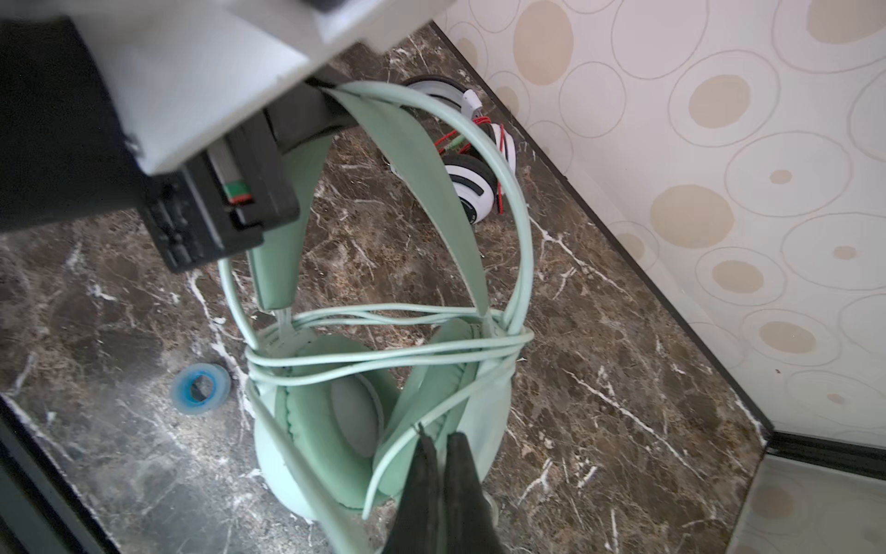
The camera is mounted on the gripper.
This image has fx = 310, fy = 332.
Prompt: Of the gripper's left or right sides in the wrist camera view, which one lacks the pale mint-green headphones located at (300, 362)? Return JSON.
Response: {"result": "right"}

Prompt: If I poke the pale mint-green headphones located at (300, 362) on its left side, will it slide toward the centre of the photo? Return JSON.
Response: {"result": "yes"}

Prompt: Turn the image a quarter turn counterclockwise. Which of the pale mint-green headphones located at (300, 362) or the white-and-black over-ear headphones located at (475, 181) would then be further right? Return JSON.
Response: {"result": "the pale mint-green headphones"}

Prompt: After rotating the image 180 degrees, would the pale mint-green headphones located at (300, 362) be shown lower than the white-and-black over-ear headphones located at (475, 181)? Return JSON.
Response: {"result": "no"}

